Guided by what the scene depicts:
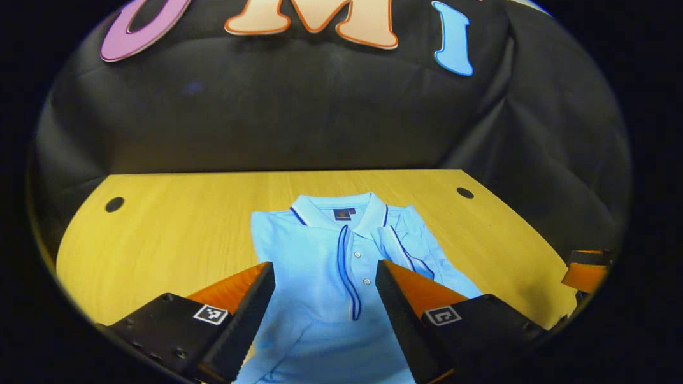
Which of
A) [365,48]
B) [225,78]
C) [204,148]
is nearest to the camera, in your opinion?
[225,78]

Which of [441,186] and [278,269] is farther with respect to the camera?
[441,186]

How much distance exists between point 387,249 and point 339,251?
61 millimetres

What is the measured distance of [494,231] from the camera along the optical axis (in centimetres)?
32.5

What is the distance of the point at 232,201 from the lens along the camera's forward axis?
0.306 meters

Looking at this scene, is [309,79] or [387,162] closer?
[309,79]

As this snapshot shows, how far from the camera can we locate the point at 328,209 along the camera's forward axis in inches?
12.59

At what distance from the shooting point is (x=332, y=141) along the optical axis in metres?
0.407

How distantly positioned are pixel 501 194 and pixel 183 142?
3.408ft

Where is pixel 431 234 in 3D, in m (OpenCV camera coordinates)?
(0.136, 0.073, 0.280)

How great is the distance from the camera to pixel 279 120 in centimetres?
34.4

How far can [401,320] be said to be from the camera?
8.7 cm

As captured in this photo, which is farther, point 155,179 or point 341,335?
point 155,179

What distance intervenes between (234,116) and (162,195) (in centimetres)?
22.2

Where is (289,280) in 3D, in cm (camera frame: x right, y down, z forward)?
(-5.5, 11.0, 19.8)

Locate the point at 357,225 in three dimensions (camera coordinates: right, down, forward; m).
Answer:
(0.024, 0.055, 0.293)

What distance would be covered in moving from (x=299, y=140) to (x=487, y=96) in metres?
0.562

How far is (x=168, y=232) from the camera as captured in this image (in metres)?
0.215

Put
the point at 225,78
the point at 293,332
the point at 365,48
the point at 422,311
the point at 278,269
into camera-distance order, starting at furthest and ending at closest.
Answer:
the point at 365,48 > the point at 225,78 > the point at 278,269 > the point at 293,332 > the point at 422,311

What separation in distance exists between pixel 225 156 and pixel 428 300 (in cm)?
41.1

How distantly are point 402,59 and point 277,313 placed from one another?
0.503 metres

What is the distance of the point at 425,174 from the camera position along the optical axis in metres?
0.497

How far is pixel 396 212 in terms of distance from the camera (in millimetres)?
327
